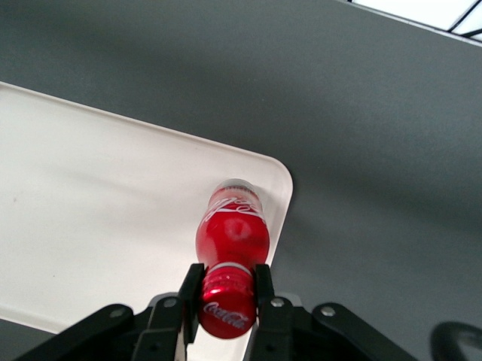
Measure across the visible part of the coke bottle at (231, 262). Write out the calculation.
Actual size: about 3.9 cm
Opposite edges: (199, 262), (264, 262)
Size in pixels = 264 - 199 = 65 px
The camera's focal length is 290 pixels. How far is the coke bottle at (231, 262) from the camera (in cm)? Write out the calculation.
Depth = focal length * actual size / size in pixels = 290 * 3.9 / 65 = 17.4 cm
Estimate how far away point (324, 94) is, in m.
0.326
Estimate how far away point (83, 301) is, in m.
0.343
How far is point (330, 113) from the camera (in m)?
0.327
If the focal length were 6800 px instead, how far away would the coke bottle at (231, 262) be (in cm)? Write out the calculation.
Depth = focal length * actual size / size in pixels = 6800 * 3.9 / 65 = 408.0 cm
